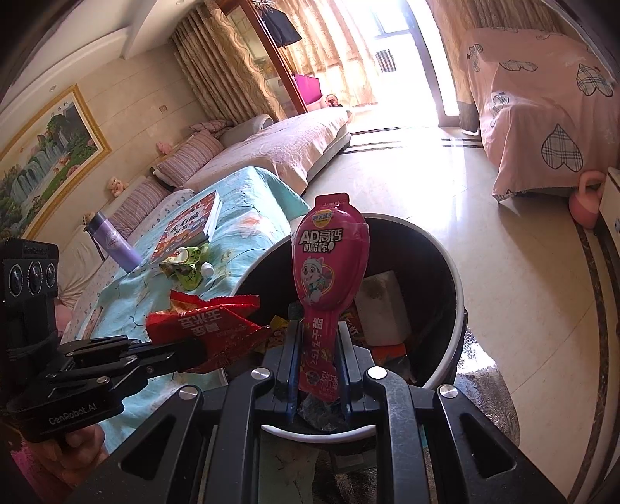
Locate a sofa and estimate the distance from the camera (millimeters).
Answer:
(271, 151), 1230 millimeters

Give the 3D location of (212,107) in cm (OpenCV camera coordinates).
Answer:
(-123.3, -191.3, 222.5)

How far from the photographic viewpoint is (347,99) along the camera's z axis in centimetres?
285.8

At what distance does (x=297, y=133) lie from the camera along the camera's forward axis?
4.479 ft

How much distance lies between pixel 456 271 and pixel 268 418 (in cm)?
14.2

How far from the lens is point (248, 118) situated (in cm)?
220.0

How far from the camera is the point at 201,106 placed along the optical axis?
2265 mm

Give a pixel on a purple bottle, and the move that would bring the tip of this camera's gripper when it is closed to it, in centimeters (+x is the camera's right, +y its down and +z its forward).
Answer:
[112,242], offset (-52.3, -9.8, 32.1)

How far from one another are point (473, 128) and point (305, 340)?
77.36 inches

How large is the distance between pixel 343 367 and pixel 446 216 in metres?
1.009

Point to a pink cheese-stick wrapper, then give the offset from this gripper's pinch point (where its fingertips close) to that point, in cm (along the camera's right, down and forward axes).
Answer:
(329, 264), offset (0.6, -3.7, -1.9)

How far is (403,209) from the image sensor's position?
103.8 cm

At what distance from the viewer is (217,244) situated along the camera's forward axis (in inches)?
13.97

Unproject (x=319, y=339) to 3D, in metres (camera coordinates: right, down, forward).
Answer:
(0.002, 0.036, 0.112)

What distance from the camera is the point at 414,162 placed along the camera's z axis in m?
1.307

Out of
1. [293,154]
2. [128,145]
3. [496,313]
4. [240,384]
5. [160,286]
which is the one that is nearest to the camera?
[240,384]

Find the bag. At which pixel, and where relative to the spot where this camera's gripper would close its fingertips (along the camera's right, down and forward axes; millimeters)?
(205, 325), offset (-66, -1, -1)

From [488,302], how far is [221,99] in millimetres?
2997

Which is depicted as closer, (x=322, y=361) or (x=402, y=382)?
(x=402, y=382)

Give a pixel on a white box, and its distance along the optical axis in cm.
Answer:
[382,306], 24.4 cm

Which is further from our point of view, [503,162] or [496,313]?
[503,162]

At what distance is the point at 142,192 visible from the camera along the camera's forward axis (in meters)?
1.754
